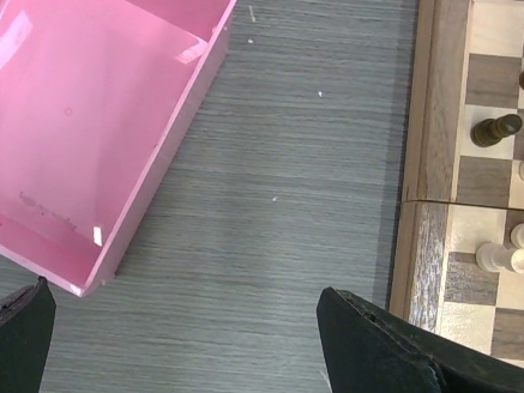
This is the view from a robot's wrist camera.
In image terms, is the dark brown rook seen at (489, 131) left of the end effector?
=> Nope
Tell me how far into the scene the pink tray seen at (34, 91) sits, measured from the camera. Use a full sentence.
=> In camera coordinates, the pink tray has a depth of 29.9 centimetres.
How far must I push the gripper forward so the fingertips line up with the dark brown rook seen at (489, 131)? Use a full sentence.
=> Depth-wise, along the approach, the dark brown rook seen at (489, 131) lies in front of the fingers by 12.8 centimetres.
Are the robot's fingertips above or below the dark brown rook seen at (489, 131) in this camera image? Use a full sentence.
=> In the camera image, the robot's fingertips are below the dark brown rook seen at (489, 131).
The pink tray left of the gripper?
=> Yep
